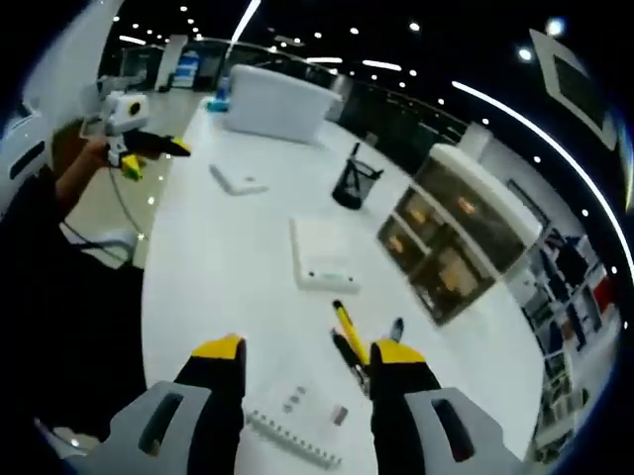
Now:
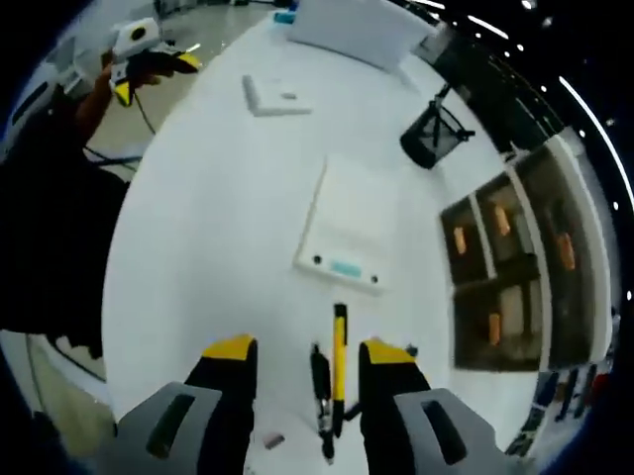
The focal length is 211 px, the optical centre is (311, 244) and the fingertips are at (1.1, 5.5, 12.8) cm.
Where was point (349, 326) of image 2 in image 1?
[348, 314]
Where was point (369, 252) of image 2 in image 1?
[342, 265]
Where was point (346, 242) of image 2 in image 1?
[325, 261]
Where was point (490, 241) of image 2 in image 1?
[416, 232]
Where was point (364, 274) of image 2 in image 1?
[343, 277]
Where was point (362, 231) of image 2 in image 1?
[331, 253]
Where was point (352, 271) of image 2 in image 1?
[335, 277]
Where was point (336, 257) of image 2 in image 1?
[322, 271]
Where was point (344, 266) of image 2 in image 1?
[329, 275]
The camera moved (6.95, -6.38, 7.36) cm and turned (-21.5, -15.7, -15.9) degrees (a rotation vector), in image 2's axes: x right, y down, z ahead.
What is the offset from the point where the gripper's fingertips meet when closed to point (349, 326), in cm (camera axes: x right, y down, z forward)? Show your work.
In image 1: (348, 314)
Lens distortion: small
With the camera's turn undone = (348, 314) rotated by (21.5, 15.7, 15.9) degrees = (397, 251)
Disparity in y = 251 - 326 = -75 px
Pixels from centre = 251 - 244 = 7 px
Depth = (focal length * move down - pixels from centre * move ahead) / disparity = (211 * (-6.38) - 7 * 7.36) / (-75) = (-1346.18 - 51.52) / (-75) = -1397.7 / (-75) = 18.6 cm
Right of the camera ≈ 3.6 cm
Down from the camera ≈ 7.8 cm
From the fingertips = (right, down, depth) - fingertips = (3.6, 7.8, 18.6) - (1.1, 5.5, 12.8) = (2.5, 2.3, 5.8) cm
If I closed now, would that point be between the fingertips? no
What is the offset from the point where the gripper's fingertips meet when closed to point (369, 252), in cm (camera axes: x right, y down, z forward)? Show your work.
In image 1: (342, 265)
Lens distortion: small
With the camera's turn undone = (342, 265) rotated by (21.5, 15.7, 15.9) degrees = (411, 201)
Disparity in y = 201 - 252 = -51 px
Pixels from centre = 201 - 244 = -43 px
Depth = (focal length * move down - pixels from centre * move ahead) / disparity = (211 * (-6.38) - (-43) * 7.36) / (-51) = (-1346.18 - (-316.48)) / (-51) = -1029.7 / (-51) = 20.2 cm
Right of the camera ≈ 5.8 cm
Down from the camera ≈ 0.8 cm
From the fingertips = (right, down, depth) - fingertips = (5.8, 0.8, 20.2) - (1.1, 5.5, 12.8) = (4.7, -4.7, 7.4) cm
If I closed now, would that point be between the fingertips? no
